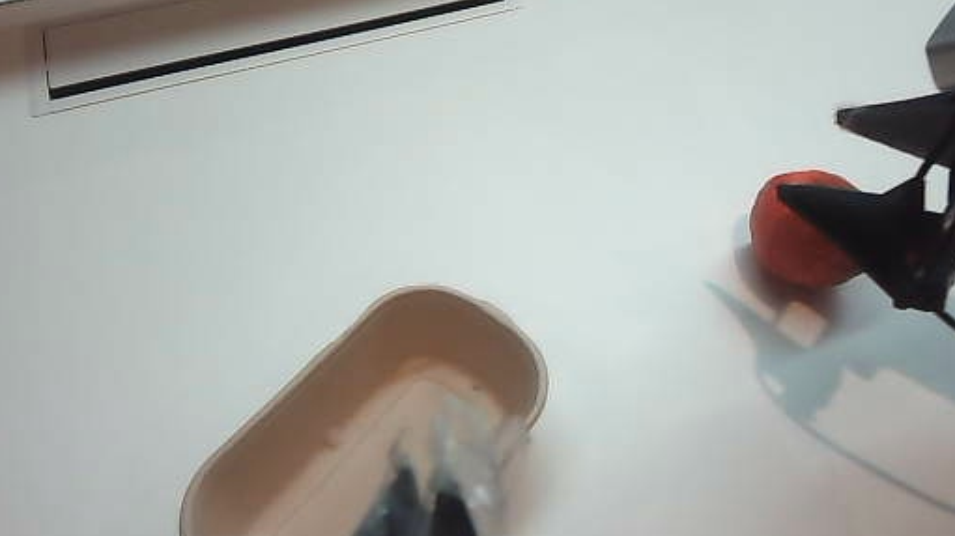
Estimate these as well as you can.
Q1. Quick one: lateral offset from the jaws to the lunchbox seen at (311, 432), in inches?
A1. Close to 3.8 inches to the left.

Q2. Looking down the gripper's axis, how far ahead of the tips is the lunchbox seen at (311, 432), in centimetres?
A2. Roughly 26.3 centimetres.

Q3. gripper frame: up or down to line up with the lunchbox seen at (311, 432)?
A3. It's down.

